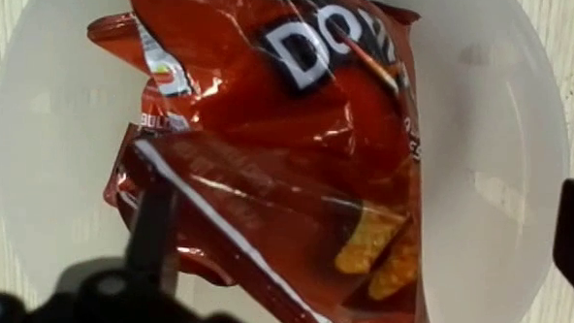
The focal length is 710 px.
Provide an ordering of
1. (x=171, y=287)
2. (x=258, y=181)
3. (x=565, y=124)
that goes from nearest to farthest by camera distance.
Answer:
(x=171, y=287)
(x=258, y=181)
(x=565, y=124)

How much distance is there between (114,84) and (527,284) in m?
0.195

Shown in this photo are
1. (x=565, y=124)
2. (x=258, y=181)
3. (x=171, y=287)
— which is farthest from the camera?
(x=565, y=124)

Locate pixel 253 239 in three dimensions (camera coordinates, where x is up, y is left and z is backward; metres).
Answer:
(-0.020, 0.009, -0.186)

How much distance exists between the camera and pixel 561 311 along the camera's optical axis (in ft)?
1.085

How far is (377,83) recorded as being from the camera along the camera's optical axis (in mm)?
198

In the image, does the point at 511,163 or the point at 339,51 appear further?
the point at 511,163

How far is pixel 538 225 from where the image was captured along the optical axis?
1.002 feet

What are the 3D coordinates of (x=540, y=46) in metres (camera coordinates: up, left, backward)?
(0.044, -0.095, -0.276)

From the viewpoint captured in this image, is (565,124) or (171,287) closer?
(171,287)

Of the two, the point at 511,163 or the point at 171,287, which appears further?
the point at 511,163

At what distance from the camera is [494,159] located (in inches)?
12.34

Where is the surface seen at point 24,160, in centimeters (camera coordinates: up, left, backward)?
(0.0, 10.4, -27.6)

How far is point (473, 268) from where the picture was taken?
1.057ft

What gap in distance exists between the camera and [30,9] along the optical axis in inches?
9.54

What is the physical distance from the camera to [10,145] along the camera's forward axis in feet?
0.878

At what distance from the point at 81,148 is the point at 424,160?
152 millimetres

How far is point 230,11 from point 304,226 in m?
0.063

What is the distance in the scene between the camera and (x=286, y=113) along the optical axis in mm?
197

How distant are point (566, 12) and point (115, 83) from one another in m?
0.194

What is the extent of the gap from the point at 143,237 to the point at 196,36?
0.082m

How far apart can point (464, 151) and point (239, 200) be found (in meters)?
0.158

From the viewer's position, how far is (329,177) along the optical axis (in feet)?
0.641
